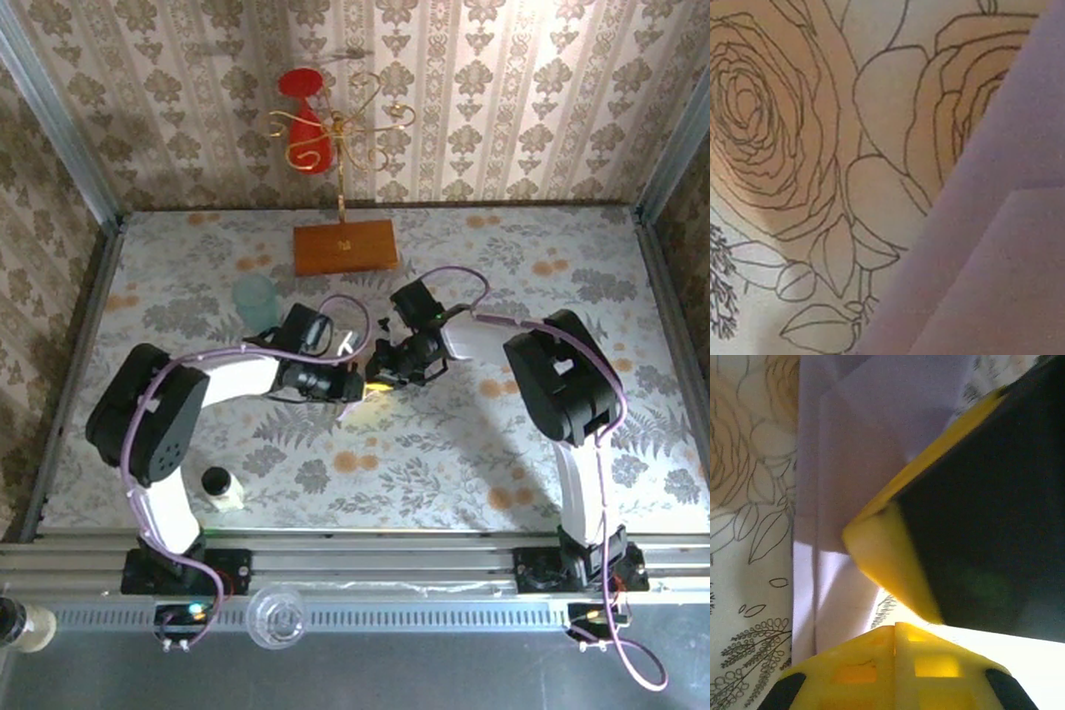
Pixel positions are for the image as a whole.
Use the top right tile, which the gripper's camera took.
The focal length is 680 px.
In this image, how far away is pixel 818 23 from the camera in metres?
0.08

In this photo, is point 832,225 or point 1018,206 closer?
point 1018,206

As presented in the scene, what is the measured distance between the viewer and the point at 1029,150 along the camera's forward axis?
0.212 ft

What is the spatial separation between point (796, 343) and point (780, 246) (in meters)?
0.02

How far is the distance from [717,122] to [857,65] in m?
0.03

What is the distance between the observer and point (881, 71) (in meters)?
0.07

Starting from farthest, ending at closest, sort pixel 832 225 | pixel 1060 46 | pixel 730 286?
pixel 730 286
pixel 832 225
pixel 1060 46

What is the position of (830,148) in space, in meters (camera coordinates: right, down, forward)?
(-0.007, -0.003, 0.084)

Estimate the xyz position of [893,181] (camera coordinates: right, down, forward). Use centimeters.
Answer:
(0.1, 0.1, 7.9)

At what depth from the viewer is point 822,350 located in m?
0.10

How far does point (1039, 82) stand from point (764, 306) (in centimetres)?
6.2

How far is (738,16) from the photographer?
8.9cm

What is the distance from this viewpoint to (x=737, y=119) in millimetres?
96

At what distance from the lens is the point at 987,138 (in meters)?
0.07

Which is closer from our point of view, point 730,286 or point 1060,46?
point 1060,46

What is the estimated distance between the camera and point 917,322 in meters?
0.08

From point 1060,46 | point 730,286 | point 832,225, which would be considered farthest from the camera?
point 730,286

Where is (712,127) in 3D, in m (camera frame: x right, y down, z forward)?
(-0.025, -0.007, 0.101)

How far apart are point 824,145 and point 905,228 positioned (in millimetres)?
15

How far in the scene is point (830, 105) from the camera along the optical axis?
0.269ft

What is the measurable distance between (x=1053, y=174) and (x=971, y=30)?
0.62 inches

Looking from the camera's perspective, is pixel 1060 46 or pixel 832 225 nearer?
pixel 1060 46
